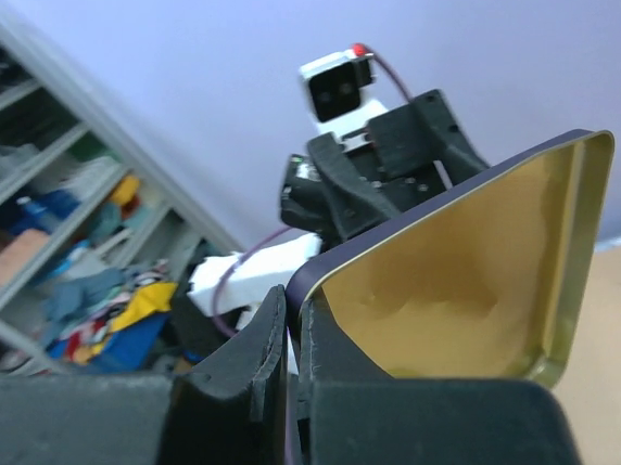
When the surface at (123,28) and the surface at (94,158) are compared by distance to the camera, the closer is the surface at (123,28).
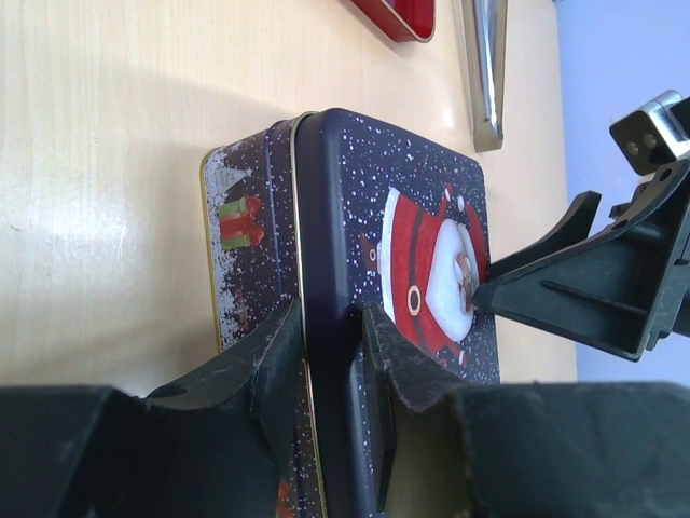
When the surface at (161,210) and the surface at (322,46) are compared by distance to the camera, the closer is the surface at (161,210).
